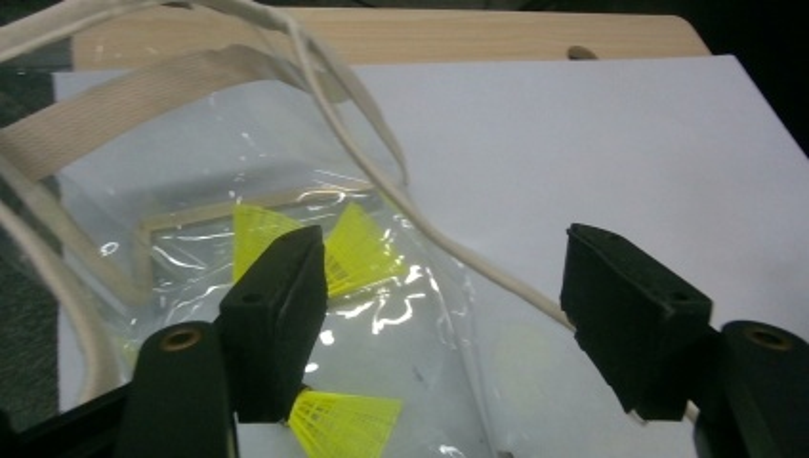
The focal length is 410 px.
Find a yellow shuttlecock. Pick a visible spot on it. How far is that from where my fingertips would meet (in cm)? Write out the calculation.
Where the fingertips would meet: pixel (442, 252), depth ≈ 11.2 cm
Yellow shuttlecock: pixel (363, 260), depth ≈ 29.4 cm
Forward = object depth - fingertip depth = 29.4 - 11.2 = 18.2 cm
Right of the fingertips ≈ -3.9 cm
Down from the fingertips ≈ 1.6 cm
Distance = √(forward² + right² + down²) = √(18.2² + (-3.9)² + 1.6²) = 18.7 cm
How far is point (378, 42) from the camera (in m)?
0.441
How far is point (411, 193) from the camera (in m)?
0.354
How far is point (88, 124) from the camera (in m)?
0.206
